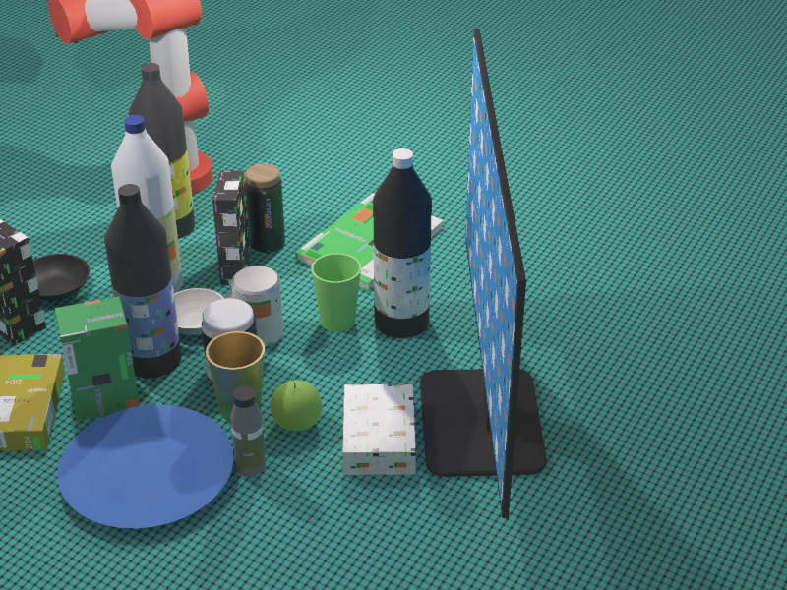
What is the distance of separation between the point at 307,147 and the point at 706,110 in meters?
0.800

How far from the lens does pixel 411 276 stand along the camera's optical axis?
2.043 metres

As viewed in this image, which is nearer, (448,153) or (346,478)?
(346,478)

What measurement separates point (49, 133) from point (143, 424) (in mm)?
888

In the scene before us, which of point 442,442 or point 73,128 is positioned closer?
point 442,442

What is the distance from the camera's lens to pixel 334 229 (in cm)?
232.3

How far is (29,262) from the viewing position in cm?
204.8

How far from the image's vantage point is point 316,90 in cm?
274.2

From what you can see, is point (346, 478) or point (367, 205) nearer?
point (346, 478)

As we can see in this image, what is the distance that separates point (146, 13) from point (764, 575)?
4.281 ft

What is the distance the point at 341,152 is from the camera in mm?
2552

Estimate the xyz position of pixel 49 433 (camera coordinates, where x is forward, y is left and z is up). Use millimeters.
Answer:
(1935, 494, -199)

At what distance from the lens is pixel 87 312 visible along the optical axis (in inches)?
75.25

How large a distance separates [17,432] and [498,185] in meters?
0.781

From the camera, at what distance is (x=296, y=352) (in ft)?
6.845

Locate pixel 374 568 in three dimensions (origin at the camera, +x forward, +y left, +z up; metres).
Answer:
(1.742, 0.025, -0.354)

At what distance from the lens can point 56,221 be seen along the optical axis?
237.0 cm
